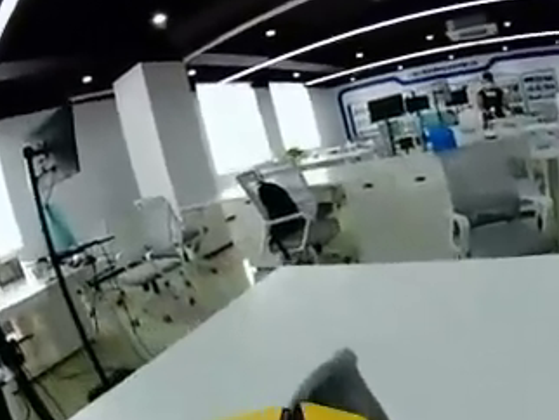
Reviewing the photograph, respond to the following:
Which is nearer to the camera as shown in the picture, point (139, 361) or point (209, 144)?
point (139, 361)

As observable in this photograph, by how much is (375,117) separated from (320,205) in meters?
3.094

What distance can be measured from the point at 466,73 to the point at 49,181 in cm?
590.4

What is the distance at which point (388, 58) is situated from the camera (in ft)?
17.285

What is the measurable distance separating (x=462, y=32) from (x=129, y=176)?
5678 mm

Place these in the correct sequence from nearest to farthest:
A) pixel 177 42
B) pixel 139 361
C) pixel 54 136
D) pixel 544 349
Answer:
pixel 544 349
pixel 54 136
pixel 139 361
pixel 177 42

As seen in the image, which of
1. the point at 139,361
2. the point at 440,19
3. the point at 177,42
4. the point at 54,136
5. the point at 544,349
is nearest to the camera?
the point at 544,349

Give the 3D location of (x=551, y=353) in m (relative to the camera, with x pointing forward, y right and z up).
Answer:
(0.407, 0.407, -0.204)

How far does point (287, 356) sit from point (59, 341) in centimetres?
272.4

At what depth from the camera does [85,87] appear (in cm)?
446.4

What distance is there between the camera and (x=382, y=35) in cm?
512.4

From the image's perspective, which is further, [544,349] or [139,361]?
[139,361]

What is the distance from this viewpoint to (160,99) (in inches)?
169.48

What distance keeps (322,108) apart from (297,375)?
5.506 meters

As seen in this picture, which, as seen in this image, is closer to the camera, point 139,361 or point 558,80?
point 139,361

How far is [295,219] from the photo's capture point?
100.88 inches

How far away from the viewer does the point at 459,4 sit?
13.064 ft

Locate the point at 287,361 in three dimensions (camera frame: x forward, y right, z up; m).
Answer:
(0.614, 0.014, -0.269)

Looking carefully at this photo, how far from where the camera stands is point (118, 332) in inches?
109.54

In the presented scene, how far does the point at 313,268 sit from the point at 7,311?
1.697m

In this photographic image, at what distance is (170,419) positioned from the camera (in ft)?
1.658

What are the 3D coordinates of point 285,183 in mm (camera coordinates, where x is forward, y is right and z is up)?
(2775, 46, 204)

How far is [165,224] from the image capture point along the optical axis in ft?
10.522
